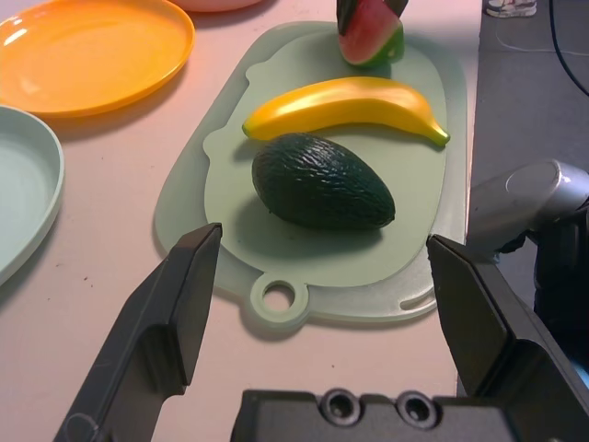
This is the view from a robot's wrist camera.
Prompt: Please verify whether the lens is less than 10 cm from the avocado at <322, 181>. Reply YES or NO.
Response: NO

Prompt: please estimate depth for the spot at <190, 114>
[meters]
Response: It's roughly 0.316 m from the lens.

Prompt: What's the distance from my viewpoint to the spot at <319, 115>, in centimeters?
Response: It's roughly 28.5 cm from the lens.

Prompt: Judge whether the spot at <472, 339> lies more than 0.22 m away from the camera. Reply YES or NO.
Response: NO

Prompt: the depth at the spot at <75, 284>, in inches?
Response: The camera is 9.0 in from the spot at <75, 284>.

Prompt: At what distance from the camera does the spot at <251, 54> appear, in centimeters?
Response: Depth: 36.8 cm.

